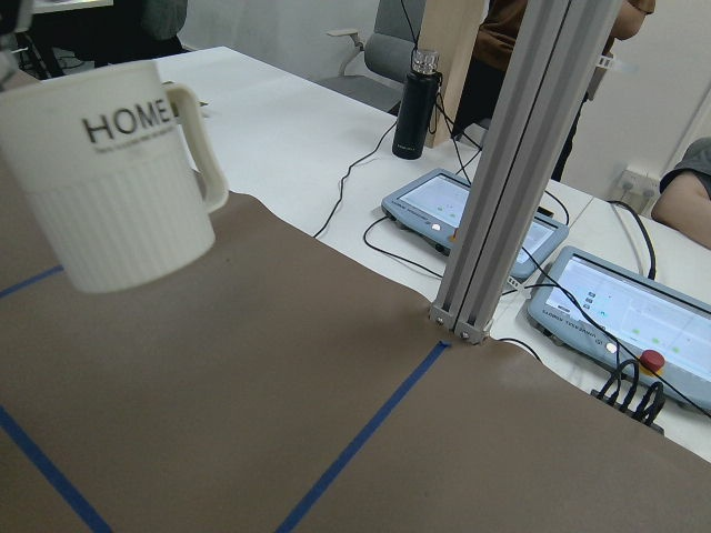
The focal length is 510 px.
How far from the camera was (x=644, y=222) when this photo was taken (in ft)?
3.547

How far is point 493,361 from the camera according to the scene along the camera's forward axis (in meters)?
0.568

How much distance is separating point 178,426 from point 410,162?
84.4cm

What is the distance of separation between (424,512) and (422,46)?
0.974 m

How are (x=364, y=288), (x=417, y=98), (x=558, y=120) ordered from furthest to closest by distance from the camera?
(x=417, y=98)
(x=364, y=288)
(x=558, y=120)

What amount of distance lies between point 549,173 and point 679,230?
791mm

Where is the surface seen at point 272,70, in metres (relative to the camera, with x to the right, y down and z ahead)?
(-0.248, -0.573, 1.514)

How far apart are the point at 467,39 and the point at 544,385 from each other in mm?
836

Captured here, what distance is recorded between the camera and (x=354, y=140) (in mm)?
1212

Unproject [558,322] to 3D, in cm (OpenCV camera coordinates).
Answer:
(29.3, 8.4, 74.9)

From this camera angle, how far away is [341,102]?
1389 millimetres

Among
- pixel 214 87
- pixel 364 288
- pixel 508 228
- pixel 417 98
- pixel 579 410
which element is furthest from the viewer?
pixel 214 87

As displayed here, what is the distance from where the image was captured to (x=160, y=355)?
51.7cm

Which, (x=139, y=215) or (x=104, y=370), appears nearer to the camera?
(x=139, y=215)

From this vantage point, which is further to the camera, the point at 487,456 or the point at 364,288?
the point at 364,288

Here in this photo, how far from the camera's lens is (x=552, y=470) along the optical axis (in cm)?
47.2

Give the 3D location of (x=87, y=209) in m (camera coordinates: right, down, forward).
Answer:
(-0.133, -0.027, 0.252)

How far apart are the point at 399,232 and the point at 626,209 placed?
54.5 cm

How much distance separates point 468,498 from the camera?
0.441 meters

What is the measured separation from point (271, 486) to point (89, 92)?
1.081 ft

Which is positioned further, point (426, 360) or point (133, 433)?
point (426, 360)

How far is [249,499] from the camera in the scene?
1.364ft

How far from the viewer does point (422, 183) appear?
40.24 inches
